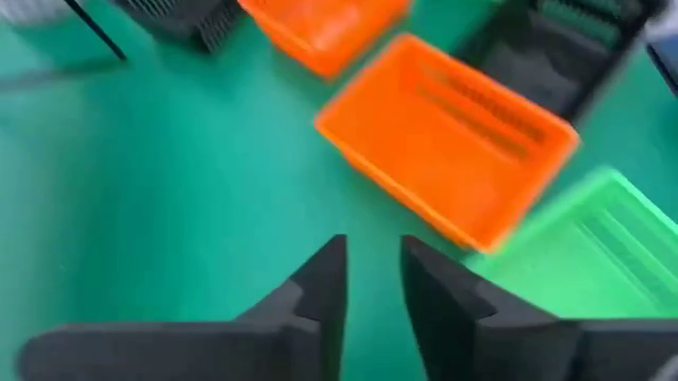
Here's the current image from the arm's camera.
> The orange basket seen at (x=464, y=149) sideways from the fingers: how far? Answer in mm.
97mm to the right.
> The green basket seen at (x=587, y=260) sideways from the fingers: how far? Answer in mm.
175mm to the right.
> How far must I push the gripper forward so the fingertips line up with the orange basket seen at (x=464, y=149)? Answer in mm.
199mm.
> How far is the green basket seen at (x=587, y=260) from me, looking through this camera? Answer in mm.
257mm.
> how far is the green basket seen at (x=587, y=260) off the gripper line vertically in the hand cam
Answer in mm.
80mm down.
